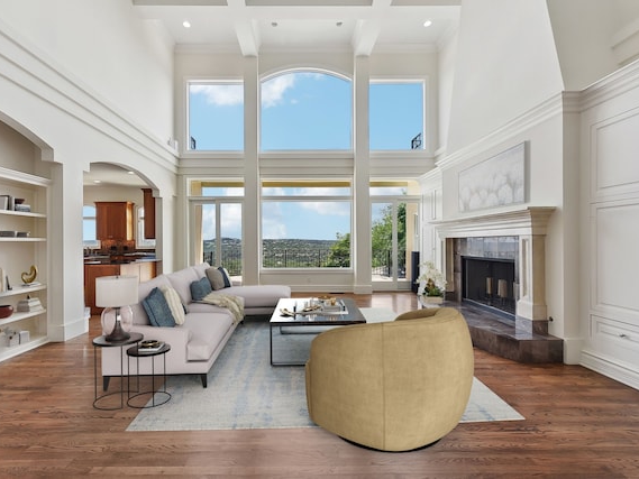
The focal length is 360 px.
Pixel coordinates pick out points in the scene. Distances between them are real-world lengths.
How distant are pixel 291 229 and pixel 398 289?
114 inches

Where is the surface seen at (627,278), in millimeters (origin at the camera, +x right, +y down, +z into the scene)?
(2645, 338, 3199)

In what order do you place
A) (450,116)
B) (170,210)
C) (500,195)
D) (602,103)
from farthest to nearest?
(170,210) > (450,116) > (500,195) > (602,103)

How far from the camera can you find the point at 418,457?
6.83 feet

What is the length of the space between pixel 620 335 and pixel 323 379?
2847mm

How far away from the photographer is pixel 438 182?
7.46 meters

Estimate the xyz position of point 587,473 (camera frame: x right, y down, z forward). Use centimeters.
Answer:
(142, 124, 196)

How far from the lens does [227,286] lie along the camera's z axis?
582 cm

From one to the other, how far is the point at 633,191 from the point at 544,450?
2.31 metres

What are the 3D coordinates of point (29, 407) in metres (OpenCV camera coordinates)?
(-2.16, 1.25, 2.63)

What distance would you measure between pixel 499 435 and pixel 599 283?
81.3 inches

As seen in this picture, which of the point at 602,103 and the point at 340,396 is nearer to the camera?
the point at 340,396

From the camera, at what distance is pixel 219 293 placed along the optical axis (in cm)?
517

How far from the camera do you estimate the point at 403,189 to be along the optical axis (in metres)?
8.86

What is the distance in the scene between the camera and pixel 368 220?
27.2 ft

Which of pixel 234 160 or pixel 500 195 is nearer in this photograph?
pixel 500 195

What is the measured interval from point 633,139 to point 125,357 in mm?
4591

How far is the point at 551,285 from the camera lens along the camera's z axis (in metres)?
3.85

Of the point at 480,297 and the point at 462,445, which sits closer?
the point at 462,445

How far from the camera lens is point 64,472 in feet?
6.28

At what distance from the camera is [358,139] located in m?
8.26

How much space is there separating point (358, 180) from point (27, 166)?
598 centimetres

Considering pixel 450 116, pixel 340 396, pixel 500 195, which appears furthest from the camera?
pixel 450 116
